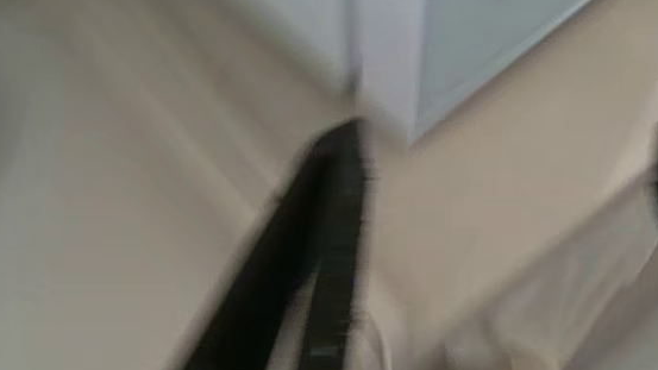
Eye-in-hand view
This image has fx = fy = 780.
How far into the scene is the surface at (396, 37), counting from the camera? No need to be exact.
~15 in
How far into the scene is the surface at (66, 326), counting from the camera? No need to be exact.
~15 in
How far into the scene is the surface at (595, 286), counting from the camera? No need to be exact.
~34 in
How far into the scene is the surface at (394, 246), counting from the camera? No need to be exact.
~16 in
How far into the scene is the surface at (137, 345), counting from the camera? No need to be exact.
~15 in
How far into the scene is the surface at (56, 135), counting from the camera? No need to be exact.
~18 in
